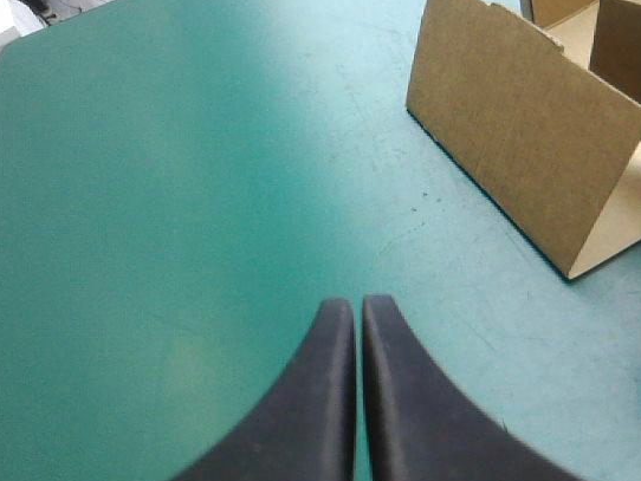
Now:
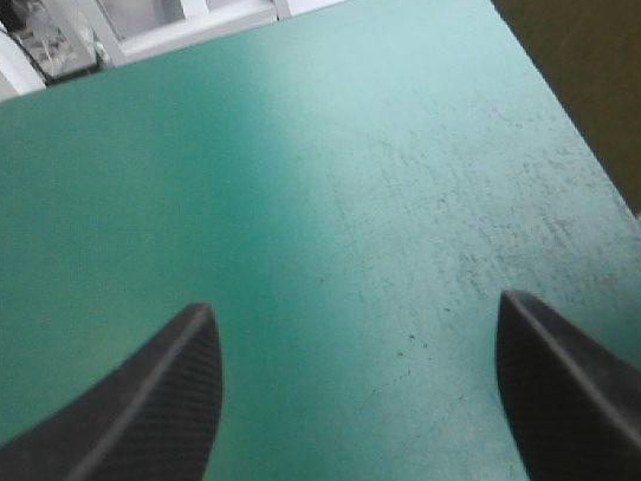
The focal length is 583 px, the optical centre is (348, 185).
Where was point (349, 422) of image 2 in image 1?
[366, 271]
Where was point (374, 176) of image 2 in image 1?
[382, 61]
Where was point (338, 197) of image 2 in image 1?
[348, 84]
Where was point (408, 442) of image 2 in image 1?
[425, 282]
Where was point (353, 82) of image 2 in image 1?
out of view
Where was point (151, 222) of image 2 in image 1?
[168, 125]
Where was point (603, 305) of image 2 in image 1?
hidden
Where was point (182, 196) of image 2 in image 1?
[196, 100]
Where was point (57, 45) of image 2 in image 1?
hidden
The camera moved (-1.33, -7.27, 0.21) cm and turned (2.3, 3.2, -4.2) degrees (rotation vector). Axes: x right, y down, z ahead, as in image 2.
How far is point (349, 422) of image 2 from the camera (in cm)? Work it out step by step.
In image 1: (366, 271)
Lens distortion: small
Corrected for the turn = (366, 271) rotated by (-2.3, -3.2, 4.2) degrees = (326, 295)
Disparity in y = 295 - 422 = -127 px
Pixels from centre = 295 - 185 = 110 px
Depth = (focal length * move down - pixels from centre * move ahead) / disparity = (583 * (-7.27) - 110 * 0.21) / (-127) = (-4238.41 - 23.1) / (-127) = -4261.51 / (-127) = 33.6 cm
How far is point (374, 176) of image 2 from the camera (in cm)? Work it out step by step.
In image 1: (382, 61)
Lens distortion: small
Corrected for the turn = (382, 61) rotated by (-2.3, -3.2, 4.2) degrees = (357, 87)
Disparity in y = 87 - 176 = -89 px
Pixels from centre = 87 - 185 = -98 px
Depth = (focal length * move down - pixels from centre * move ahead) / disparity = (583 * (-7.27) - (-98) * 0.21) / (-89) = (-4238.41 - (-20.58)) / (-89) = -4217.83 / (-89) = 47.4 cm
